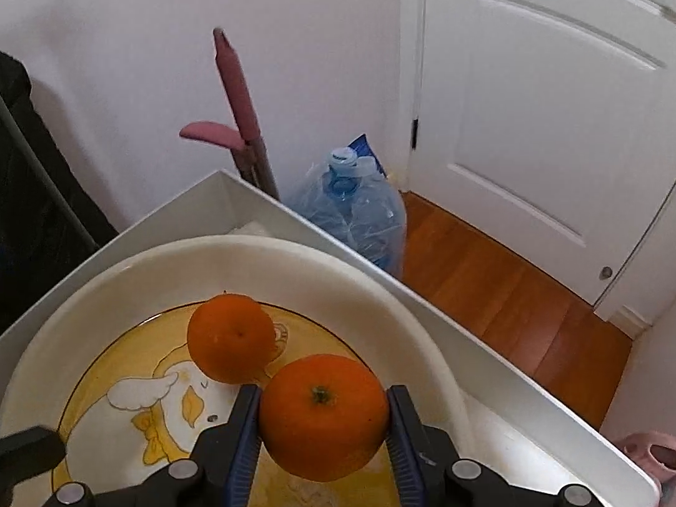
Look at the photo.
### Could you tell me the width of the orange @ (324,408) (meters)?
0.036 meters.

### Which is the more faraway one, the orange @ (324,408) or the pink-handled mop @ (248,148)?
The pink-handled mop.

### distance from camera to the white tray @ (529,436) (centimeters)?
13.1 centimeters.

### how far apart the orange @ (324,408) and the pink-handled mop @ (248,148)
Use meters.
0.315 meters.

